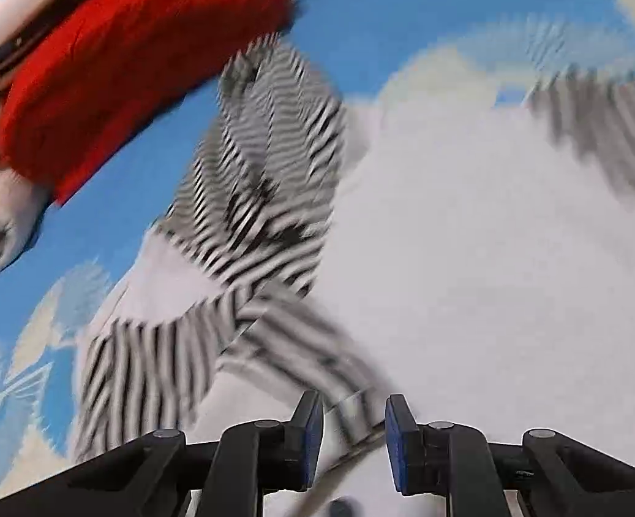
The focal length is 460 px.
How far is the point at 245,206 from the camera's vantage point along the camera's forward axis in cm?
40.9

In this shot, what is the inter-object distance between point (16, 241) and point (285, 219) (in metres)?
0.703

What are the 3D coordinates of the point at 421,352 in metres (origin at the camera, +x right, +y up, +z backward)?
(0.060, -0.055, -0.259)

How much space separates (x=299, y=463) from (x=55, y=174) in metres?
0.875

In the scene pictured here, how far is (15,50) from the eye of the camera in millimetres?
671

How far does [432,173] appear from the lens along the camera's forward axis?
0.341 m

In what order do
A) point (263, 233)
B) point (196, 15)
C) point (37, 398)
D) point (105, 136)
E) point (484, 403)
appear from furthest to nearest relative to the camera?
point (105, 136)
point (196, 15)
point (37, 398)
point (263, 233)
point (484, 403)

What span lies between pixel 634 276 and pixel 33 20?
946 mm

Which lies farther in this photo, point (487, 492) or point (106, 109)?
point (106, 109)

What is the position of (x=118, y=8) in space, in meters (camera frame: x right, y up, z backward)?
(-0.313, 0.390, -0.588)

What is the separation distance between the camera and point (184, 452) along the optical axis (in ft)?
0.281

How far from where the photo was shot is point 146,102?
731mm

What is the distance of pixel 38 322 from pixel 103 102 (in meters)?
0.378

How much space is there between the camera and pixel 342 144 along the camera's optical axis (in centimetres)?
39.3

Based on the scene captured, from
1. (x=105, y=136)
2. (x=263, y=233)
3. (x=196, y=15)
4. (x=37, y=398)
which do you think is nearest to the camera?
(x=263, y=233)

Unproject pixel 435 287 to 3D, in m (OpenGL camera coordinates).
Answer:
(0.073, -0.018, -0.280)

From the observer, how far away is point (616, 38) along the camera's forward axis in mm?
325

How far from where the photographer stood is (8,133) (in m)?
0.660

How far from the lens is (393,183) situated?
35.6 cm

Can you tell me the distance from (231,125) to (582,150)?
0.388 meters

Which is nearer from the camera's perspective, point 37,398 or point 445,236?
point 445,236

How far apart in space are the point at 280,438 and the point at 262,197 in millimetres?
329
